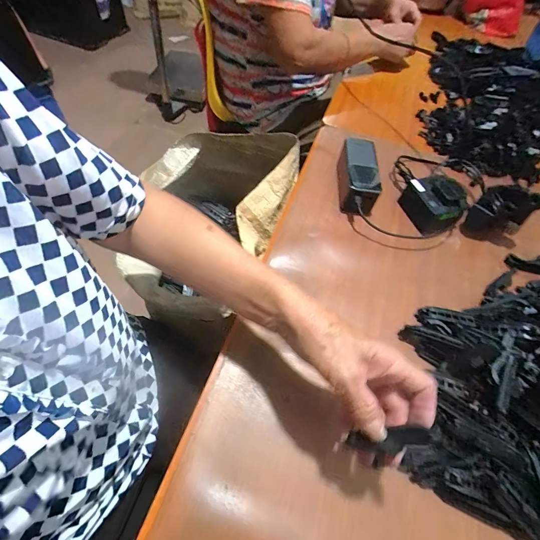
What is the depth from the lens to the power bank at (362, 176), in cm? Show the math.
Opposite edges: (358, 137), (364, 214)
Physical size across the line of sight ≈ 13.1 cm
Apparent size = √((364 - 358)² + (214 - 137)²) = 77 px
Focal length ≈ 300 px
Distance = focal length · physical size / apparent size = 300 · 13.1 / 77 = 51.0 cm
